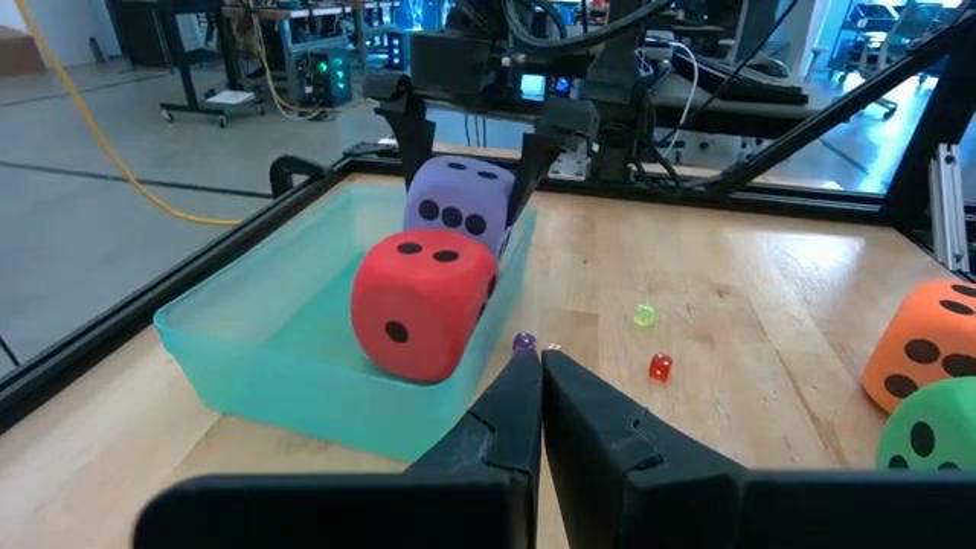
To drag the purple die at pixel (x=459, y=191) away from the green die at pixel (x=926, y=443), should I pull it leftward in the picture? yes
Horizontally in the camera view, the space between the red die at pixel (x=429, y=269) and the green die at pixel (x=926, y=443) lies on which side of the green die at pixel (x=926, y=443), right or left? left
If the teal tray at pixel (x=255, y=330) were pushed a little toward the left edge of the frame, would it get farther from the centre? yes
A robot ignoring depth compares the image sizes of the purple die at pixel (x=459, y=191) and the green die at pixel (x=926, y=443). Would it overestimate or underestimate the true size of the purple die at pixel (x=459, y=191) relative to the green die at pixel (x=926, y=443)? underestimate
